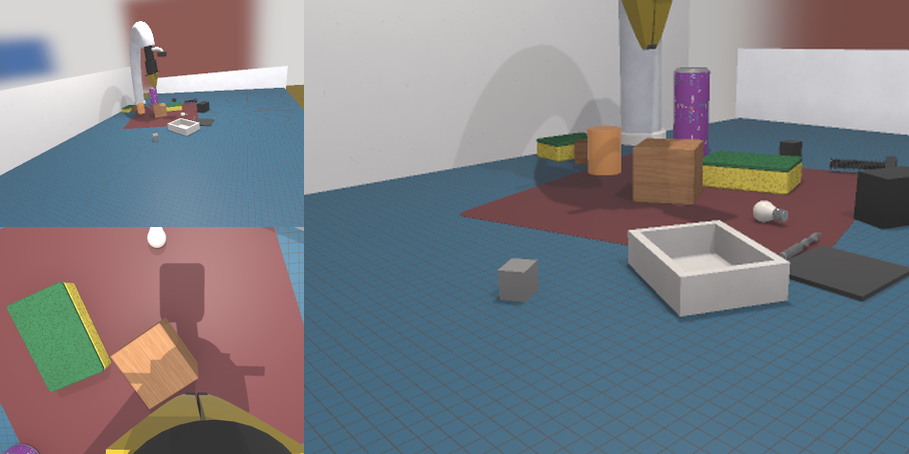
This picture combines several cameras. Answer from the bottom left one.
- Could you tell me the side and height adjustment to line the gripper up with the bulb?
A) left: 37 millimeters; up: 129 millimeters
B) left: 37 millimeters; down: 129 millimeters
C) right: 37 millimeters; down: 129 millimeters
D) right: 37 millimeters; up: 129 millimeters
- A) left: 37 millimeters; up: 129 millimeters
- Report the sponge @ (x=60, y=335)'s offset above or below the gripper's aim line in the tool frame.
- Up: 14 millimeters
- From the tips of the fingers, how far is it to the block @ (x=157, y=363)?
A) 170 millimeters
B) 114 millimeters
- B) 114 millimeters
